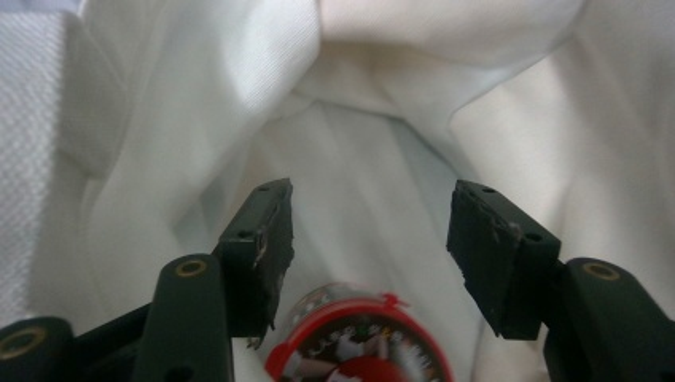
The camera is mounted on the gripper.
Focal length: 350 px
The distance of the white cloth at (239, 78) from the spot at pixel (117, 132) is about 1.7 inches.
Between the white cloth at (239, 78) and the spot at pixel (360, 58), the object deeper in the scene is the spot at pixel (360, 58).
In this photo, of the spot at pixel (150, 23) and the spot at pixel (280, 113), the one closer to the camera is the spot at pixel (150, 23).
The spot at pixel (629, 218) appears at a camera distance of 5.9 inches.
